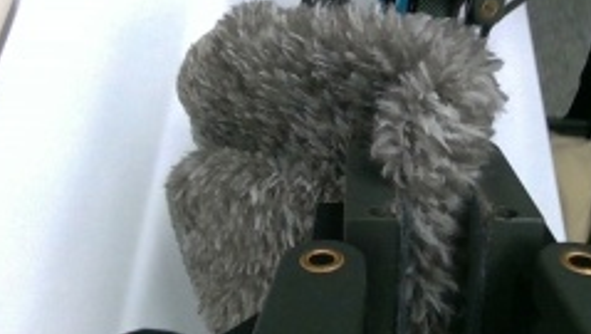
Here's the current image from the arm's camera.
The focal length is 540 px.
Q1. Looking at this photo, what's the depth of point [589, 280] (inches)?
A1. About 2.5 in

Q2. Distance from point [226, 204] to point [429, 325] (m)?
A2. About 0.060 m

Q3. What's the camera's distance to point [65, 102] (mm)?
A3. About 277 mm

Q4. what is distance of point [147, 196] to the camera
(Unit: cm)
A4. About 25.7 cm

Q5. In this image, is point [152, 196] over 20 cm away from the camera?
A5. Yes

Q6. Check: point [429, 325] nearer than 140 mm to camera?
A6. Yes

